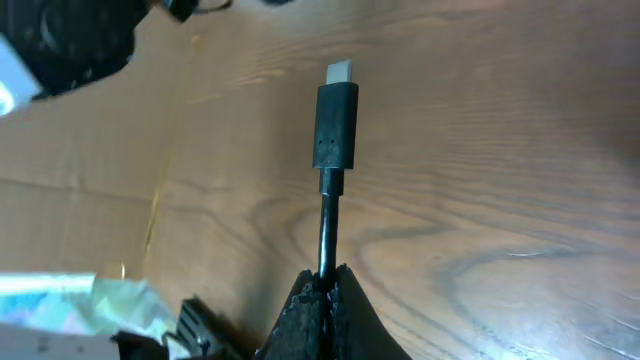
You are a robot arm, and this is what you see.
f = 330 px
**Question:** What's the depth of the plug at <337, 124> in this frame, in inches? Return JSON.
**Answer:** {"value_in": 3.7}

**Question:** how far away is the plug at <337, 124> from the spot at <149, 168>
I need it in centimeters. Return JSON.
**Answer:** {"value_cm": 85.5}

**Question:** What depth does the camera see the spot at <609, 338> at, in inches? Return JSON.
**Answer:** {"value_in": 6.7}

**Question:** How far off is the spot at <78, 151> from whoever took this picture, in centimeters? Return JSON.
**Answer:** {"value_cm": 74.3}

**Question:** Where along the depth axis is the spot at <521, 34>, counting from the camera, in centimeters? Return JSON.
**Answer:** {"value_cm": 23.7}

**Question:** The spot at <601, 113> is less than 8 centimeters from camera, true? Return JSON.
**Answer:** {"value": false}

